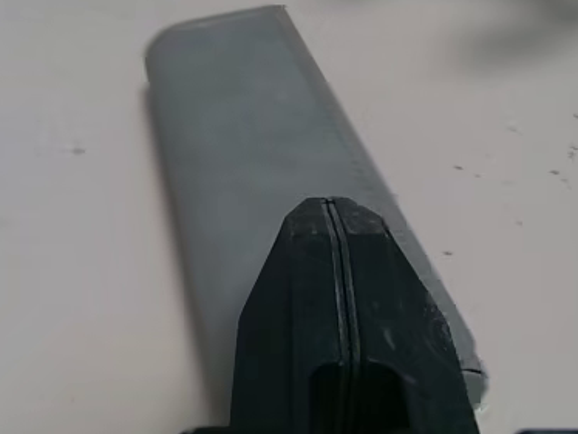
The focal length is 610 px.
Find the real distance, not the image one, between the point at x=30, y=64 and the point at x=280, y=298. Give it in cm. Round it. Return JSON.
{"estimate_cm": 21}

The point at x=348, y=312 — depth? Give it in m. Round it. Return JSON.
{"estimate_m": 0.09}

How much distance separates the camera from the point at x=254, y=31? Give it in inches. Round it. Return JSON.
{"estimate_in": 9}

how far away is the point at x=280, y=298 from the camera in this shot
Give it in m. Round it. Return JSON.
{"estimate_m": 0.09}

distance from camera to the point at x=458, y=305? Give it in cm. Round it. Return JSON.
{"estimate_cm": 17}

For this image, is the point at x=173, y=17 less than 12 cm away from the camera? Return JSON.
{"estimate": false}

